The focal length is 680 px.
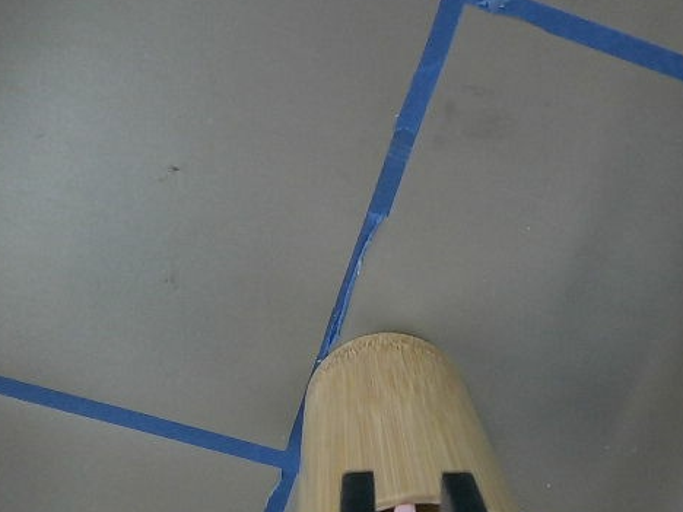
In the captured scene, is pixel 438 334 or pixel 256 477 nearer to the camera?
pixel 438 334

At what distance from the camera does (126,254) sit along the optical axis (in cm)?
31.5

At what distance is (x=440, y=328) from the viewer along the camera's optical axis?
1.071 ft

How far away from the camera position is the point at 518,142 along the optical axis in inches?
11.84

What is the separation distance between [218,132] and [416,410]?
0.146 meters

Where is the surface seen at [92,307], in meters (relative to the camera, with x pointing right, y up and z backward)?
(-0.117, -0.024, -0.323)

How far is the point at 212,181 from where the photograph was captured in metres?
0.306

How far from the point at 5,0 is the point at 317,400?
0.696 ft

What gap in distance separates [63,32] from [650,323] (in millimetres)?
296

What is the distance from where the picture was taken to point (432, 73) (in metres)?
0.292

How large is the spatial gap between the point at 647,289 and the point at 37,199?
28.5 cm

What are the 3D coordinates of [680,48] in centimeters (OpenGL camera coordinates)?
(14.6, 8.9, -28.9)

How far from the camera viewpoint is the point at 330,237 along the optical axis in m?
0.313

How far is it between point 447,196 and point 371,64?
67 millimetres

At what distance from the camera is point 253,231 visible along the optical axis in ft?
1.024

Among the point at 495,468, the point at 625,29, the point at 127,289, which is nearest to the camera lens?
the point at 495,468

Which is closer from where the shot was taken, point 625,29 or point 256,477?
point 625,29

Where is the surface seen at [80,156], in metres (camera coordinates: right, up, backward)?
(-0.114, 0.044, -0.302)

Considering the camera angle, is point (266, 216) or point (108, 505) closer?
point (266, 216)

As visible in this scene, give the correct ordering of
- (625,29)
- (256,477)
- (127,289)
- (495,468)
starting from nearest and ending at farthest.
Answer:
(495,468)
(625,29)
(127,289)
(256,477)

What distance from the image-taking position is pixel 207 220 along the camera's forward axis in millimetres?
311

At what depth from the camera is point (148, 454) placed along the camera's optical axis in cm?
34.5
